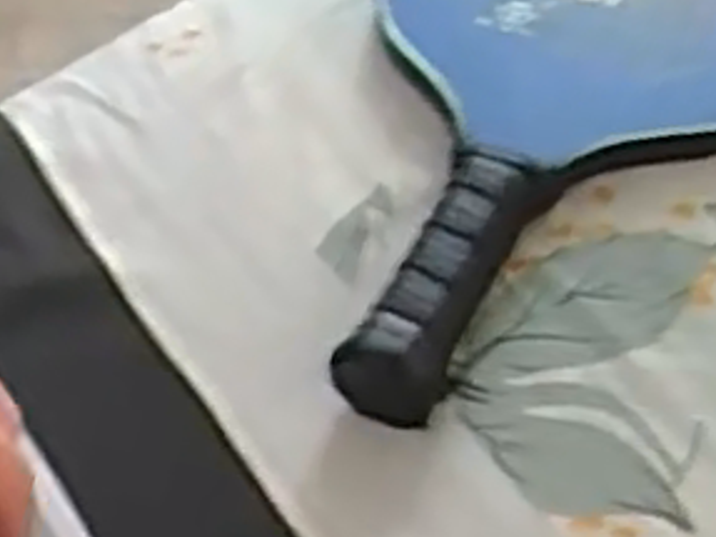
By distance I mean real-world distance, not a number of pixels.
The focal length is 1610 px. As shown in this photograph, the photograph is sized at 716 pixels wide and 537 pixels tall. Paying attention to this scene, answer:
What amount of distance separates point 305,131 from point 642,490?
22.1 centimetres

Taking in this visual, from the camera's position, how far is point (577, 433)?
55.7cm

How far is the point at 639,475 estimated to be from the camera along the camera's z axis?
54.2 centimetres

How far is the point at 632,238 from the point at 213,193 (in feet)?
0.552

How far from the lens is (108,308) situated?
61.3 cm

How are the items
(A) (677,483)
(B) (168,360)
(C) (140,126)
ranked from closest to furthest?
(A) (677,483) < (B) (168,360) < (C) (140,126)

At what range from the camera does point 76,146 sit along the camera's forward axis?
2.204 ft

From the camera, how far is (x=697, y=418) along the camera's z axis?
1.827 feet

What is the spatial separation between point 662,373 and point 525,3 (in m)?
0.195

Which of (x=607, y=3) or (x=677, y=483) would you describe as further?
(x=607, y=3)

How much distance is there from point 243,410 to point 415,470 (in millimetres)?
68

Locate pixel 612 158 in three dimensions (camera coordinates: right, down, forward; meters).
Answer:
(0.100, -0.043, 0.628)

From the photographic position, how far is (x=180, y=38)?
0.723 meters

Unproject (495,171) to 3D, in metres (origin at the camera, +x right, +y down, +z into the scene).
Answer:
(0.052, -0.037, 0.613)

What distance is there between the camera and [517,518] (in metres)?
0.535

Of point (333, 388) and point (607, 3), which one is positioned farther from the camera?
point (607, 3)

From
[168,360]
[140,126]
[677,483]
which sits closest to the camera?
[677,483]

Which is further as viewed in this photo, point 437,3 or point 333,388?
point 437,3

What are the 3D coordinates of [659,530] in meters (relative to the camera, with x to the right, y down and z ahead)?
(0.099, 0.086, 0.528)

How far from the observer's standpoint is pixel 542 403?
56.7 centimetres

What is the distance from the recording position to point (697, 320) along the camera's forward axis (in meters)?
0.585

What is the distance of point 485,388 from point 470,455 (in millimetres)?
29
